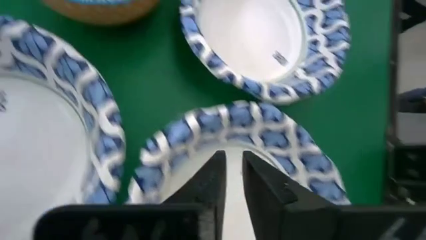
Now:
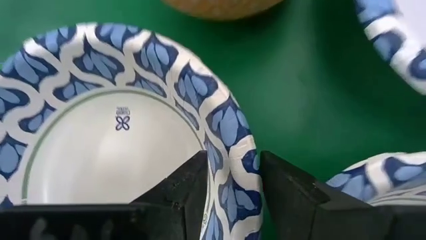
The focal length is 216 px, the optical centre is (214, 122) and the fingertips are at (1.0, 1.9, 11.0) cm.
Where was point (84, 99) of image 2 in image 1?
out of view
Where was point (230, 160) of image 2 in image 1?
[99, 120]
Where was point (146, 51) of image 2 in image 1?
[25, 38]
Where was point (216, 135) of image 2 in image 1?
[90, 105]
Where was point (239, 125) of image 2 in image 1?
[108, 94]
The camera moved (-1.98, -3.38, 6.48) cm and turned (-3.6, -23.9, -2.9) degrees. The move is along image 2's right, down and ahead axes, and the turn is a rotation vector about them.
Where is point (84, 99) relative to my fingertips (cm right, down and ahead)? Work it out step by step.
Same point in image 1: out of view, so can't triangulate
Depth: about 14.3 cm
Right of the camera = (x - centre x) * depth / focal length = (84 - 214) * 14.3 / 216 = -8.6 cm
Down from the camera = (y - centre y) * depth / focal length = (99 - 122) * 14.3 / 216 = -1.5 cm
From the fingertips = (right, down, depth) - fingertips = (-8.6, -1.5, 14.3) - (1.0, 1.9, 11.0) = (-9.6, -3.4, 3.3) cm
Would closing now pinch that exact spot? no
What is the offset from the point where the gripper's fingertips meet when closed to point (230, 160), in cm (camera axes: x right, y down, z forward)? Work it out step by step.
Same point in image 1: (99, 120)
Lens distortion: small
Without the rotation = (99, 120) rotated by (3.6, 23.9, 2.9) degrees = (199, 104)
Disparity in y = 104 - 160 = -56 px
Pixels from centre = 104 - 122 = -18 px
Depth = (focal length * move down - pixels from centre * move ahead) / disparity = (216 * (-3.38) - (-18) * 6.48) / (-56) = (-730.08 - (-116.64)) / (-56) = -613.44 / (-56) = 11.0 cm
Right of the camera = (x - centre x) * depth / focal length = (230 - 214) * 11.0 / 216 = 0.8 cm
Down from the camera = (y - centre y) * depth / focal length = (160 - 122) * 11.0 / 216 = 1.9 cm
From the fingertips = (right, down, depth) - fingertips = (0.8, 1.9, 11.0) - (1.0, 1.9, 11.0) = (-0.2, 0.0, 0.0) cm
Would closing now pinch that exact spot? yes
